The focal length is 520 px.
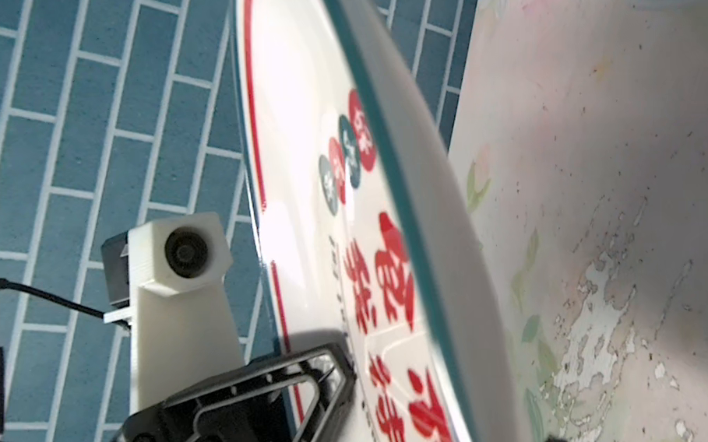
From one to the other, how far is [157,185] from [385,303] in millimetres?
533

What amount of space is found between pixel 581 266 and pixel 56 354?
539 mm

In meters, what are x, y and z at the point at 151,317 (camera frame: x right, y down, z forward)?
(-0.074, 0.034, 0.242)

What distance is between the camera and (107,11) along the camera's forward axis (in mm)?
597

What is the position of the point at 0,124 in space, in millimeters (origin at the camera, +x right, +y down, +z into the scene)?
(-315, -91, 603)

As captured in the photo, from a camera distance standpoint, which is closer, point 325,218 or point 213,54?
point 325,218

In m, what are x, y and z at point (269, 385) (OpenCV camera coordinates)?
(-0.025, 0.052, 0.203)

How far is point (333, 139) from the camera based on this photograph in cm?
14.2

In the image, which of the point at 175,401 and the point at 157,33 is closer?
the point at 175,401

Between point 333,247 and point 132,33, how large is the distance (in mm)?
518

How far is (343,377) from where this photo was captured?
0.584 feet

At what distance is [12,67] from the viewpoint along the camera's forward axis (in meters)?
0.596

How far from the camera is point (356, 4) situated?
7.6cm

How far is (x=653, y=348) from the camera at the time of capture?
0.242 meters

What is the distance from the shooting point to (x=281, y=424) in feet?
0.719

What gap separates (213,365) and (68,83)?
1.485 ft

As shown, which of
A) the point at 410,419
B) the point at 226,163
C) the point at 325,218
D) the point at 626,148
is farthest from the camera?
the point at 226,163

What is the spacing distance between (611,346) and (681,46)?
16.1cm

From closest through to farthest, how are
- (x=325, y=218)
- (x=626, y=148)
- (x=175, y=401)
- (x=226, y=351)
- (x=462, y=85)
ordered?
(x=325, y=218)
(x=175, y=401)
(x=226, y=351)
(x=626, y=148)
(x=462, y=85)

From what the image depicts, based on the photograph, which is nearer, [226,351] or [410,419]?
[410,419]

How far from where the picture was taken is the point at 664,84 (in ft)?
0.826

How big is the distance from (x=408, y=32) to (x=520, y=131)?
267 mm

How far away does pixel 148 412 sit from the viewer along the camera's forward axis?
0.213m
